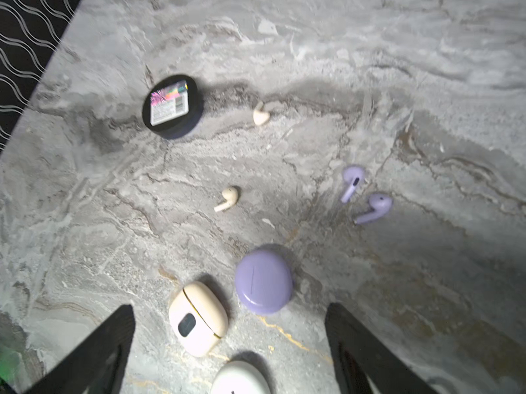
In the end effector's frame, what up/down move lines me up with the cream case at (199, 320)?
Down by 8.9 centimetres.
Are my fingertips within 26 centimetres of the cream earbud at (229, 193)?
Yes.
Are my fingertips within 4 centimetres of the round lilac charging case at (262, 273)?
No.
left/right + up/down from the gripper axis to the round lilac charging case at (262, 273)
Right by 2.5 centimetres and down by 5.6 centimetres.
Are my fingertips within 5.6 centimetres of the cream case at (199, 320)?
No.
